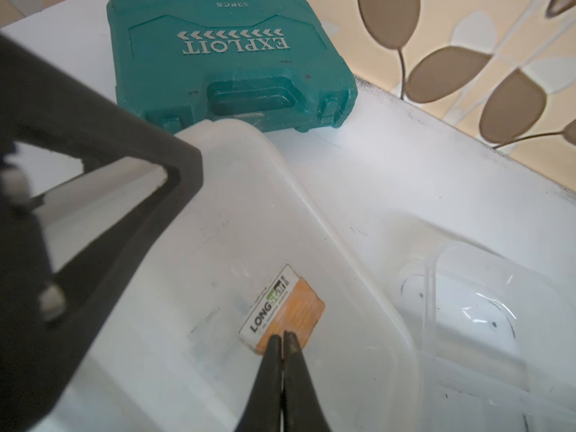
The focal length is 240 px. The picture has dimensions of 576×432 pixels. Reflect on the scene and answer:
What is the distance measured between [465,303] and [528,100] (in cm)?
29.3

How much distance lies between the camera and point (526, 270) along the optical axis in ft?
0.952

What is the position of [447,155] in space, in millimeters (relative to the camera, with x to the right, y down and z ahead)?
(221, -79, 350)

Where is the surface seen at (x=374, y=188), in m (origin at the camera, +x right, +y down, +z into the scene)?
(0.101, -0.031, 0.290)

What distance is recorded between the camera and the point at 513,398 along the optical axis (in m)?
0.222

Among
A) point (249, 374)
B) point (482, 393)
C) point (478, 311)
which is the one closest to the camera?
point (249, 374)

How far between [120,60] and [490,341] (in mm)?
419

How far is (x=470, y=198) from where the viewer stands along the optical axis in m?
0.322

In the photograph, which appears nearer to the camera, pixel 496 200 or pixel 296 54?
pixel 296 54

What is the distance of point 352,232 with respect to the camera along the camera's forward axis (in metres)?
0.255

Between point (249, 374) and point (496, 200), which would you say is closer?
point (249, 374)

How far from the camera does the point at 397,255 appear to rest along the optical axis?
0.840 feet

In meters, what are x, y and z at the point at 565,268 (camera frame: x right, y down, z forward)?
(0.328, 0.059, 0.306)

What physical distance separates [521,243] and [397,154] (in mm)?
174

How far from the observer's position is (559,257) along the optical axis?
31.2 centimetres

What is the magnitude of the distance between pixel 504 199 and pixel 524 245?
6.1 centimetres

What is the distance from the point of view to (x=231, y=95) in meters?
0.247

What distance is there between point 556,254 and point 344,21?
0.388 meters

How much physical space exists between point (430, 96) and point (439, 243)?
0.755 feet

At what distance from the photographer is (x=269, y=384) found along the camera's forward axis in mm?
71

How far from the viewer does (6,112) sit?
0.131 ft

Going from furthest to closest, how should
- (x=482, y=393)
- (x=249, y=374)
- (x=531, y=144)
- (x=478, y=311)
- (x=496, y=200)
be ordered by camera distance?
(x=531, y=144) > (x=496, y=200) > (x=478, y=311) > (x=482, y=393) > (x=249, y=374)
